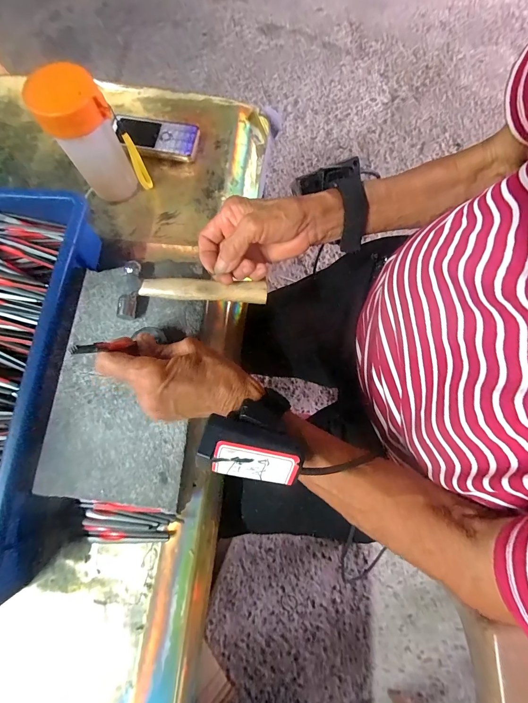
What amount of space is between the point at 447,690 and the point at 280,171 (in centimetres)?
147.3

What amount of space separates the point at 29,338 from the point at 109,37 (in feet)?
5.130

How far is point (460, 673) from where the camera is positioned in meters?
0.694

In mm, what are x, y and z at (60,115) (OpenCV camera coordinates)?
(-198, -229, 308)

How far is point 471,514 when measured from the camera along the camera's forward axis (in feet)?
0.727

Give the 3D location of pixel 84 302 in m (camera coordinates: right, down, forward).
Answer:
(-0.190, -0.052, 0.336)

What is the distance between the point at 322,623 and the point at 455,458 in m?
0.760

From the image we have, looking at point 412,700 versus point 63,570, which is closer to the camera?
point 63,570

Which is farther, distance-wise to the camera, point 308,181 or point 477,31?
point 477,31

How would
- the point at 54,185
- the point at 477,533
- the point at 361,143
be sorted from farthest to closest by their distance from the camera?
the point at 361,143, the point at 54,185, the point at 477,533

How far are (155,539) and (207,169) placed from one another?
0.466 metres

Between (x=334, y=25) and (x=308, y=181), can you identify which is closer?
(x=308, y=181)

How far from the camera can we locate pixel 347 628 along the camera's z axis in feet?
2.402

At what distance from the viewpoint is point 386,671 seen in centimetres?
70.9

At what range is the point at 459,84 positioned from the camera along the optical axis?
3.898 feet

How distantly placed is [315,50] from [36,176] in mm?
1367

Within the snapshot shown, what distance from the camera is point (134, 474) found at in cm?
28.6

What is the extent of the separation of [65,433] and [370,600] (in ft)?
2.673

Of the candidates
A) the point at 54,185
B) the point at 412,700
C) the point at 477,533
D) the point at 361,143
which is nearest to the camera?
the point at 477,533

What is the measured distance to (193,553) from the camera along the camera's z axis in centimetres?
32.6

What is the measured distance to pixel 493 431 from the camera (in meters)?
0.186

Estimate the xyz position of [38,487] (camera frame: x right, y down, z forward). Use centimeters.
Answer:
(-20.3, 12.3, 28.5)

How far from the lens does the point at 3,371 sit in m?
0.320
